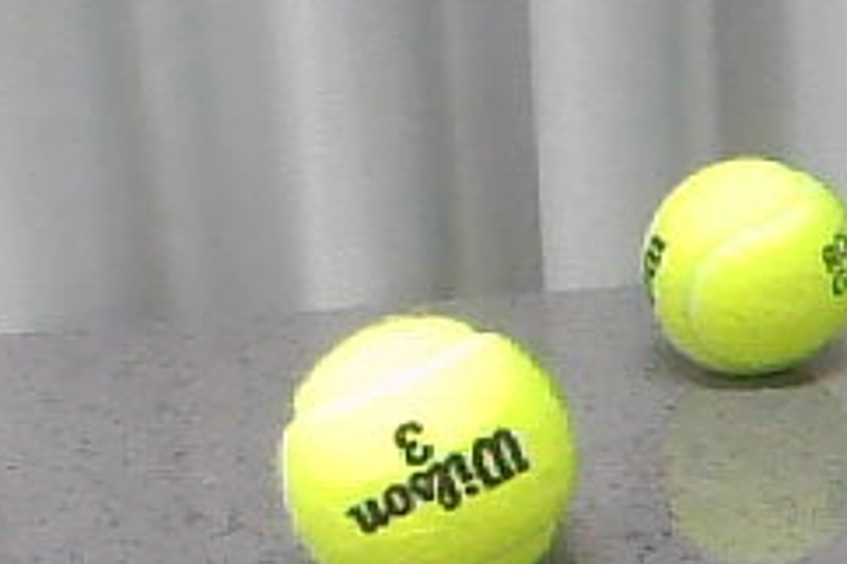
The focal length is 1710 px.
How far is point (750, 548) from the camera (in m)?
0.42
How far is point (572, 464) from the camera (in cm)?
39.3
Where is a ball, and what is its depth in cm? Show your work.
Pixel: (432, 443)
Endpoints: (281, 462), (575, 462)
Size in the image = 575 - 281 = 294 px
Actual size ≈ 6.6 cm
Depth = focal length · actual size / size in the image = 1710 · 6.6 / 294 = 38.4 cm
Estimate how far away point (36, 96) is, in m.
0.66
